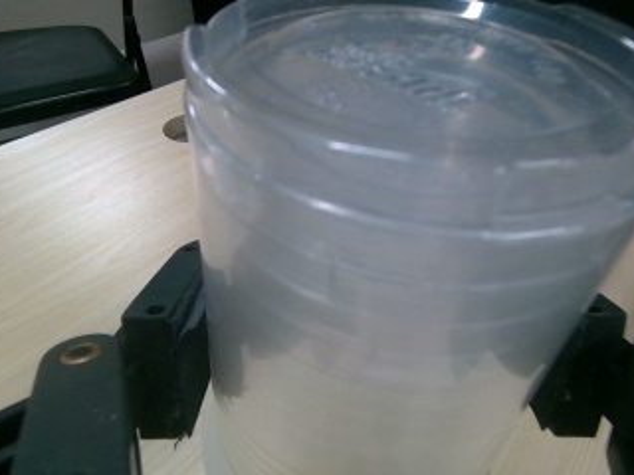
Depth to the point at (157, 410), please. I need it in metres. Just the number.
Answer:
0.073
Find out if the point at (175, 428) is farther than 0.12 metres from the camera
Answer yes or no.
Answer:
No
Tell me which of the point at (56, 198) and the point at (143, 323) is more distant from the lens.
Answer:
point at (56, 198)
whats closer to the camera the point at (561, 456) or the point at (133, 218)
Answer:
point at (561, 456)
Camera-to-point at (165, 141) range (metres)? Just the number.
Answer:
0.364
